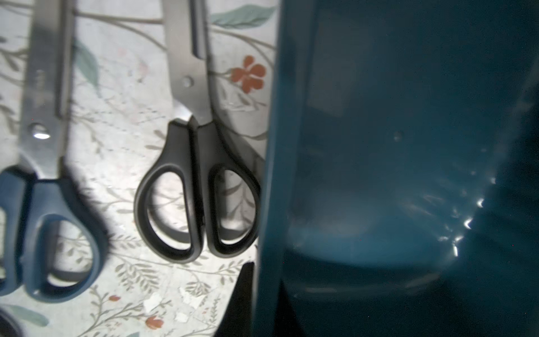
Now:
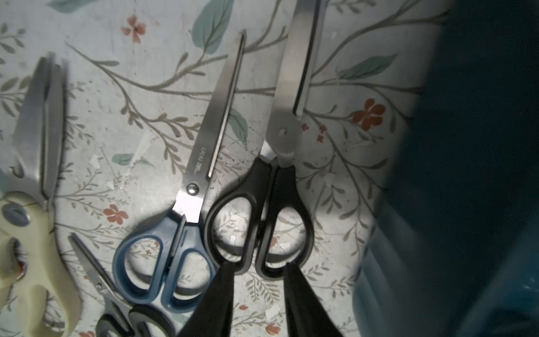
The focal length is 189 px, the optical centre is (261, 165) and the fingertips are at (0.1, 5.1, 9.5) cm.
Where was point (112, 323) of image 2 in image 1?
out of view
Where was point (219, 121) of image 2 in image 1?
[57, 48]
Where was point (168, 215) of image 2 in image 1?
[9, 170]
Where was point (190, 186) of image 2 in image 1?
[33, 127]
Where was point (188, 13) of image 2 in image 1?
out of view
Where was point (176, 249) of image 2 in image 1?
[30, 216]
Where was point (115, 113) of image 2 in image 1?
out of view
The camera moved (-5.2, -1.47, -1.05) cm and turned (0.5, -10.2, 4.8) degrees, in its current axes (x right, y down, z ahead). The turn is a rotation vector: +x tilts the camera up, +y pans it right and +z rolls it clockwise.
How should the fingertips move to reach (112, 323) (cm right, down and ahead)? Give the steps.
Same point in image 1: out of view, so can't triangulate
Estimated depth ~ 14.9 cm
Right of the camera ~ -11.7 cm
Down from the camera ~ 11.7 cm
From the fingertips = (right, down, depth) - fingertips = (-11.7, 11.7, 14.9) - (0.1, 5.1, 9.5) = (-11.8, 6.6, 5.4) cm
Between the fingers? no
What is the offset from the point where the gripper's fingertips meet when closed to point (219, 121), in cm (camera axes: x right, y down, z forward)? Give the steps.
Same point in image 1: (57, 48)
Lens distortion: small
Corrected for the turn = (57, 48) rotated by (-0.5, 10.2, -4.8) degrees = (112, 81)
Parallax in x = 112 - 219 = -107 px
Pixels from centre = 112 - 261 = -149 px
Depth = (focal length * move right - pixels from centre * move ahead) / parallax = (189 * (-5.2) - (-149) * (-1.05)) / (-107) = (-982.8 - 156.45) / (-107) = -1139.25 / (-107) = 10.6 cm
Right of the camera ~ -2.3 cm
Down from the camera ~ -2.3 cm
From the fingertips = (right, down, depth) - fingertips = (-2.3, -2.3, 10.6) - (0.1, 5.1, 9.5) = (-2.4, -7.4, 1.1) cm
Between the fingers? no
